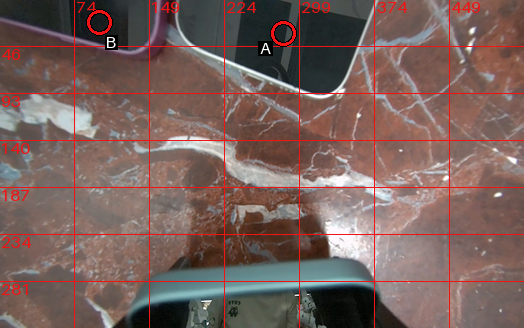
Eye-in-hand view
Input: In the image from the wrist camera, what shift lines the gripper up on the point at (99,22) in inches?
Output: Left by 2in and up by 4in.
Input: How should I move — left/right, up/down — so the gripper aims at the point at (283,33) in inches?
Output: Right by 0in and up by 4in.
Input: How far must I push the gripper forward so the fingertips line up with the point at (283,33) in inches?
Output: 1in.
